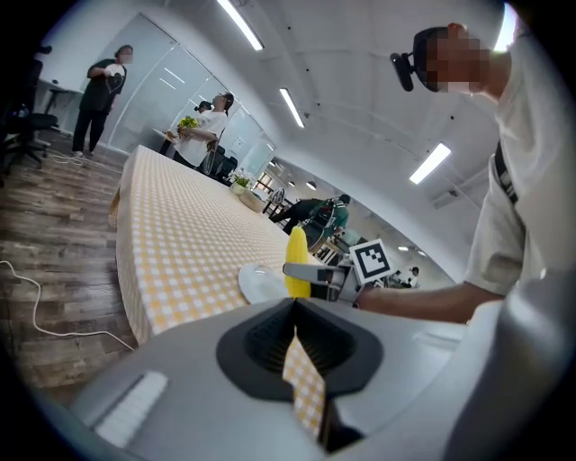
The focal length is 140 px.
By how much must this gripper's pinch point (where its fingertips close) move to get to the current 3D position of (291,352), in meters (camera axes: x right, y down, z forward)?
(-0.008, 0.138, 0.058)

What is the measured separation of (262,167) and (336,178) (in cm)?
258.0

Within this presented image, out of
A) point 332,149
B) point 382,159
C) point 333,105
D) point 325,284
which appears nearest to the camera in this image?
point 325,284

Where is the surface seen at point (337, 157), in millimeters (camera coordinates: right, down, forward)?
(1463, -2253, 3810)

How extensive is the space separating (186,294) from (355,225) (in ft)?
19.081

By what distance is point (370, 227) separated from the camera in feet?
16.774

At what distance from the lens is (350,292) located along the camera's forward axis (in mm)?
185

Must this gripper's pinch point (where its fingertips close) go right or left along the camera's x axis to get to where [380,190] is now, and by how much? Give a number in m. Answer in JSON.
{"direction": "right", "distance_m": 2.491}

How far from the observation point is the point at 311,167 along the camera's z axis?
4130mm

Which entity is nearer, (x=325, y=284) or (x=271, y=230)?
(x=325, y=284)

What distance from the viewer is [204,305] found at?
0.505 ft

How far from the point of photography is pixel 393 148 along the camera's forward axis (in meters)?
2.635

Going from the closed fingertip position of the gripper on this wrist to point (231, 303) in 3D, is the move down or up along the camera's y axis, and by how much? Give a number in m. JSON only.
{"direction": "down", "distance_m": 0.064}

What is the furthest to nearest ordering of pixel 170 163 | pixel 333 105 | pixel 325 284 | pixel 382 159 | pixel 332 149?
pixel 332 149, pixel 382 159, pixel 333 105, pixel 170 163, pixel 325 284

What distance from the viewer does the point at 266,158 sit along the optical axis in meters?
4.424

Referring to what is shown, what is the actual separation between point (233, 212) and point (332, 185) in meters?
3.816

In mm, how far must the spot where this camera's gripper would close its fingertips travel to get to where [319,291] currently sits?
146

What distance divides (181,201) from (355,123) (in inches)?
164.99

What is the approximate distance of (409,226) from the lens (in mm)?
2990

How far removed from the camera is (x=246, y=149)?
360.2cm

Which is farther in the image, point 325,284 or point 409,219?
point 409,219

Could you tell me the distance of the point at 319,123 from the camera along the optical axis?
11.601 ft

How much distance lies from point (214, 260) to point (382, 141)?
13.811 feet

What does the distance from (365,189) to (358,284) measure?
4056 mm

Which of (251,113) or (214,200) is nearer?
(214,200)

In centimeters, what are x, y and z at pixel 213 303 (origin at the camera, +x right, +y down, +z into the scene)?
(-11.1, 10.8, 16.6)

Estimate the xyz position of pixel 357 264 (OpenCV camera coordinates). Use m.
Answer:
(0.104, 0.054, 0.196)
